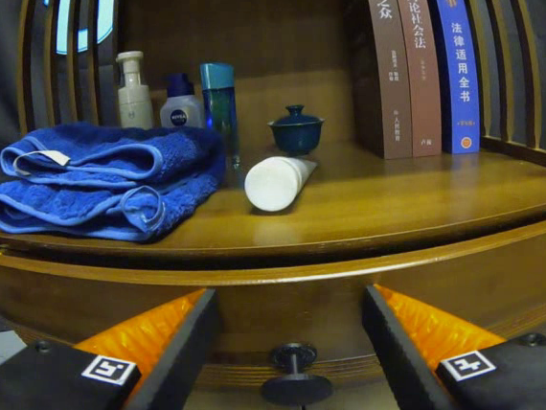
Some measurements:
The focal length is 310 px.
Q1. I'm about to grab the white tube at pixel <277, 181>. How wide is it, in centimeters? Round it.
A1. About 4 centimeters

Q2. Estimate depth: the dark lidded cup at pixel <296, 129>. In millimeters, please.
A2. About 376 millimeters

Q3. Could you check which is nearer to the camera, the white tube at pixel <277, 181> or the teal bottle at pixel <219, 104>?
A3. The white tube

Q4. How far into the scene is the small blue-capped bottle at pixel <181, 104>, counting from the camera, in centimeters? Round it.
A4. About 37 centimeters

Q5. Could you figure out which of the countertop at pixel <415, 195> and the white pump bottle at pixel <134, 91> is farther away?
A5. The white pump bottle

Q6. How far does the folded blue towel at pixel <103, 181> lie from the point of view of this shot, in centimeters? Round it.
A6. About 18 centimeters

